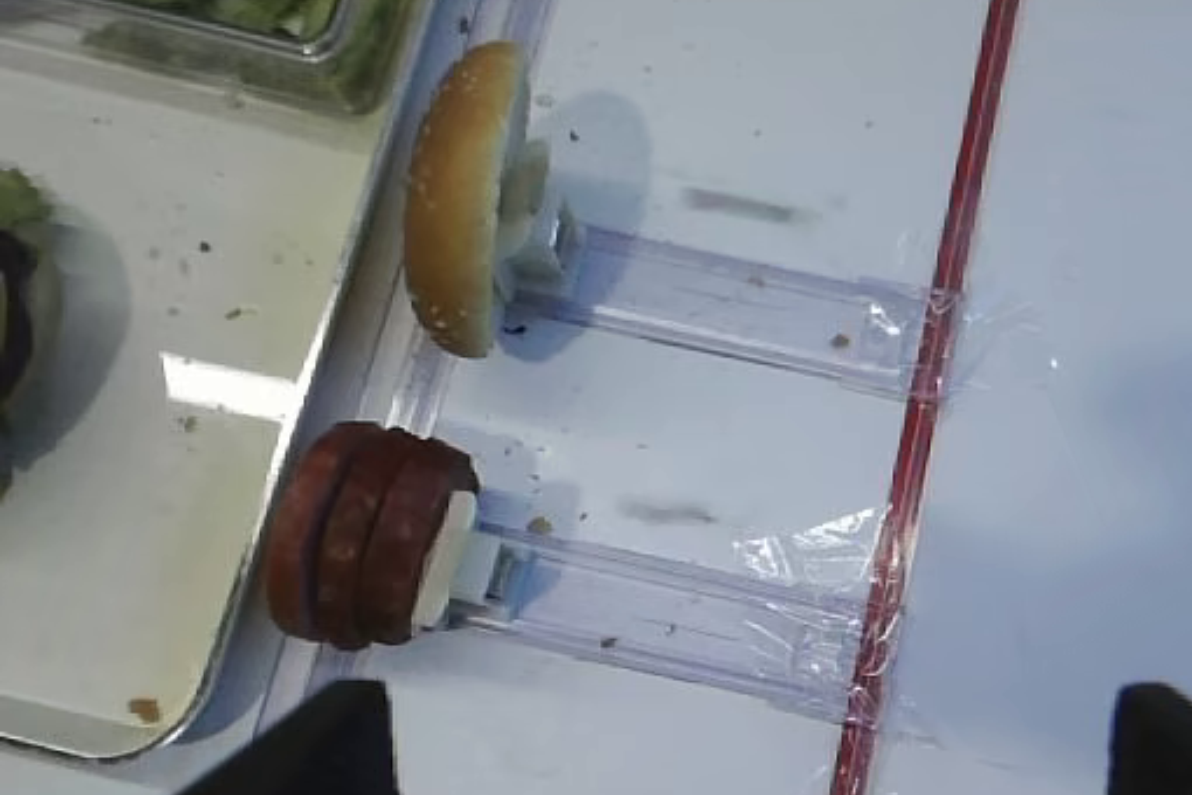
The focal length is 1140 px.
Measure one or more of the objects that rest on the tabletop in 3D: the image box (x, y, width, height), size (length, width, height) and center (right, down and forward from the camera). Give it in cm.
- clear plastic rail: [446, 517, 416, 203]; [12.8, 3.9, 4.5]; [1.8, 6.6, 34.4] cm

